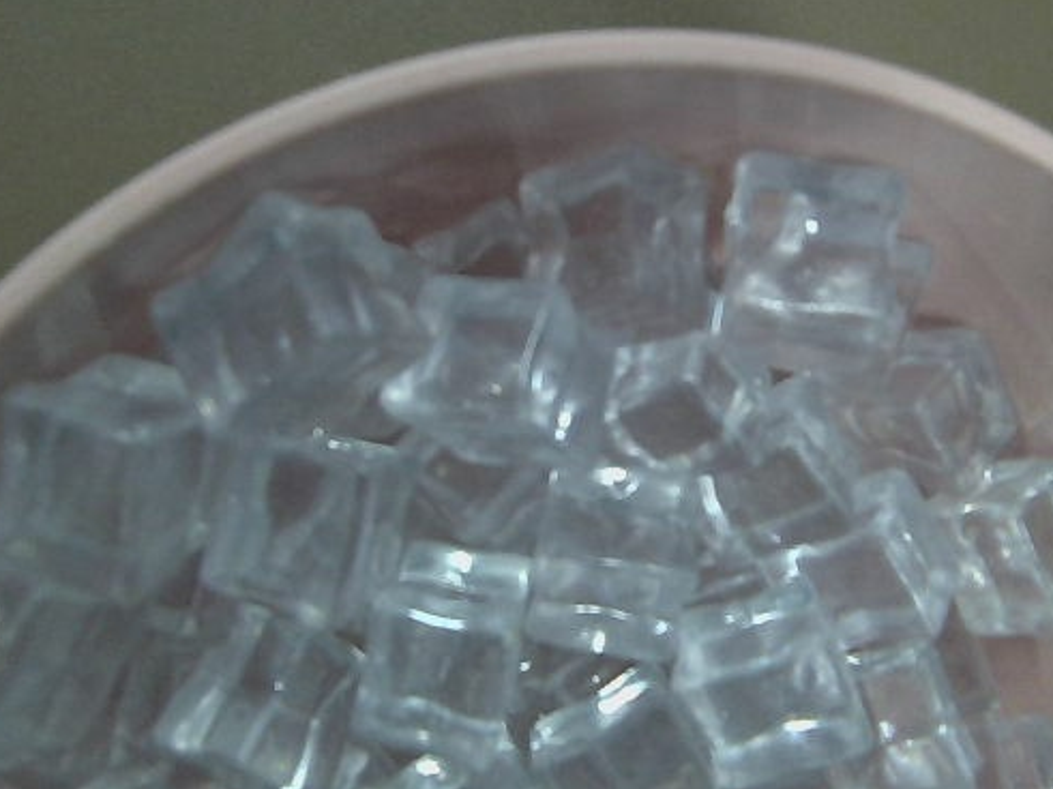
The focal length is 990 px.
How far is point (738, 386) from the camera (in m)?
0.144
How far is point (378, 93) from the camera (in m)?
0.097
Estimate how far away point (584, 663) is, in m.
0.153
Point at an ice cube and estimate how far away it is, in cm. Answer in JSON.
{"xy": [618, 215], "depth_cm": 14.0}
